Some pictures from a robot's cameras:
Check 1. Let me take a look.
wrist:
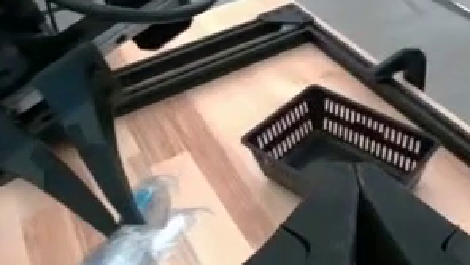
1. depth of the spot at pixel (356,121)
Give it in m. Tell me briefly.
About 0.523 m from the camera.
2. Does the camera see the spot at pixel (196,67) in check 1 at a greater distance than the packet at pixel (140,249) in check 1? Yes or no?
Yes.
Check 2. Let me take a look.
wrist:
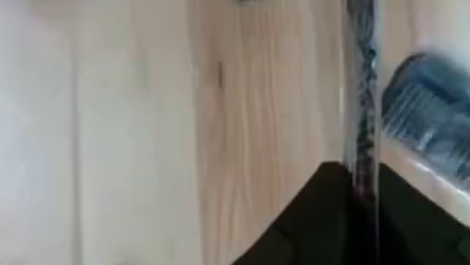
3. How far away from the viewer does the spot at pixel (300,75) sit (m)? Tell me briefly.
About 0.170 m from the camera.
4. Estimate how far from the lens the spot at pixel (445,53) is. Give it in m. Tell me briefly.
Looks like 0.157 m.
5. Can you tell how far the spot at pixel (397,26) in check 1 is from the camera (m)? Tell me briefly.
About 2.284 m.
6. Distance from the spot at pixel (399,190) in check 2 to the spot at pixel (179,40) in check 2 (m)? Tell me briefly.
0.116 m
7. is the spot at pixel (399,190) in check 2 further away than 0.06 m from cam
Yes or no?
Yes.
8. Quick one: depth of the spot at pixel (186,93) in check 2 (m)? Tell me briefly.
Approximately 0.182 m.
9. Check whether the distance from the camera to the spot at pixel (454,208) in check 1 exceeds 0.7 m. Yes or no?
No.
